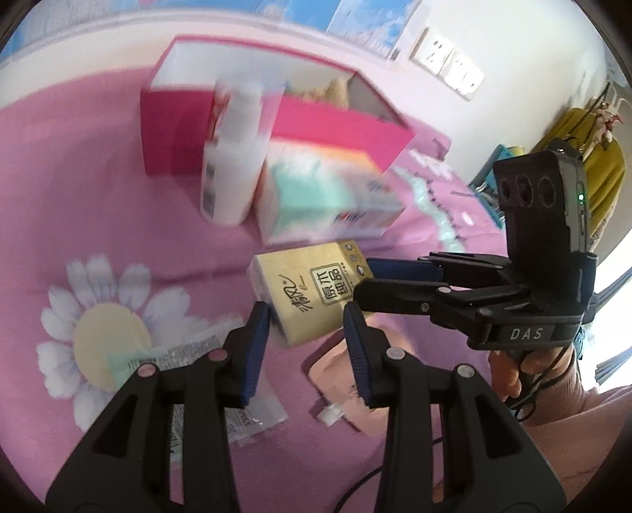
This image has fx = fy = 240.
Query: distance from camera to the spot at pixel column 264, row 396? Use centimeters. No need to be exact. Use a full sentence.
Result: From where the picture was taken, the spot at pixel column 264, row 396 is about 13 centimeters away.
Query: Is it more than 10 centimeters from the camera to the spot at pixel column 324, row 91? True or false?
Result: True.
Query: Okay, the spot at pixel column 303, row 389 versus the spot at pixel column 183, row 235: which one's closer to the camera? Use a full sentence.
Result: Comparing the spot at pixel column 303, row 389 with the spot at pixel column 183, row 235, the nearer to the camera is the spot at pixel column 303, row 389.
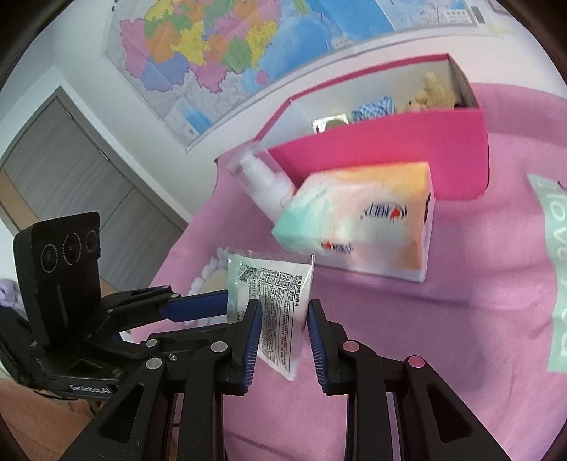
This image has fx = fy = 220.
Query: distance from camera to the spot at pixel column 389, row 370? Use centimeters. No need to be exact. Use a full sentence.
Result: From where the picture was taken, the spot at pixel column 389, row 370 is about 6 centimeters away.
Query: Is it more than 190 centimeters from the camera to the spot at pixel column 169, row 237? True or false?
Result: False.
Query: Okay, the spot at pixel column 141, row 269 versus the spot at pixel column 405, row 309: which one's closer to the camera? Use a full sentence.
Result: Comparing the spot at pixel column 141, row 269 with the spot at pixel column 405, row 309, the nearer to the camera is the spot at pixel column 405, row 309.
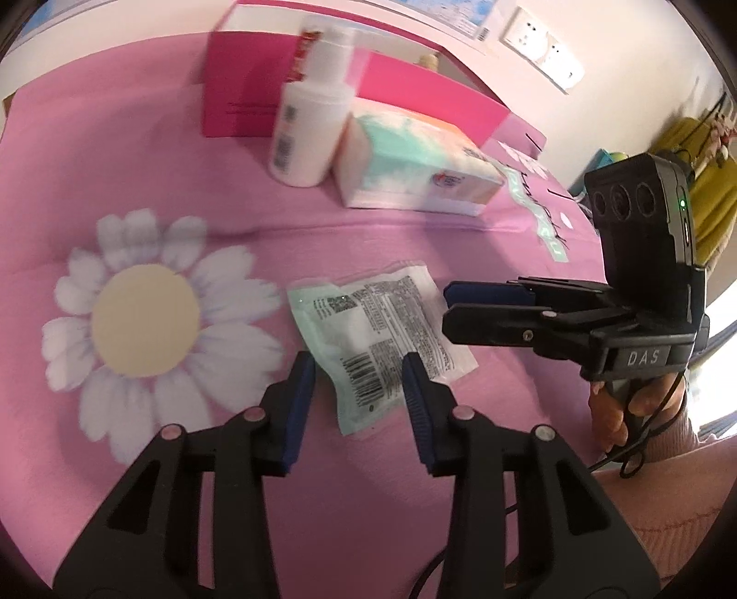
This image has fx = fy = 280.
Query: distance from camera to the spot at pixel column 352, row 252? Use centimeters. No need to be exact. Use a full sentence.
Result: From where the picture was taken, the spot at pixel column 352, row 252 is about 17 centimeters away.
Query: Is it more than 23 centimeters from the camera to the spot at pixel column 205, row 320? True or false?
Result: False.
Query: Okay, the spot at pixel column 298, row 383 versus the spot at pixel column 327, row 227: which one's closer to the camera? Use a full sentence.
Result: Comparing the spot at pixel column 298, row 383 with the spot at pixel column 327, row 227, the nearer to the camera is the spot at pixel column 298, row 383.
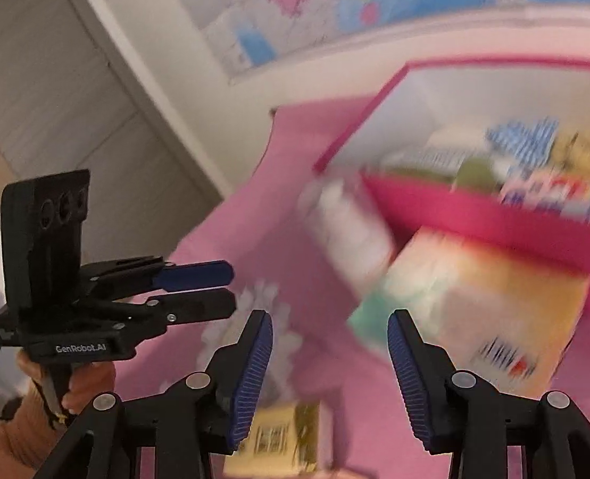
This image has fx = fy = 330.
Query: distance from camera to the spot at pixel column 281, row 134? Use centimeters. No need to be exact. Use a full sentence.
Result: From where the picture was taken, the spot at pixel column 281, row 134 is about 61 centimeters away.
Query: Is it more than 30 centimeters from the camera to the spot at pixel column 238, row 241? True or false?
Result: True.
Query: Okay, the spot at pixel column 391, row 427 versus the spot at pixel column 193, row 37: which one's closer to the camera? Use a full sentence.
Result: Comparing the spot at pixel column 391, row 427 with the spot at pixel column 193, row 37, the nearer to the camera is the spot at pixel column 391, row 427.
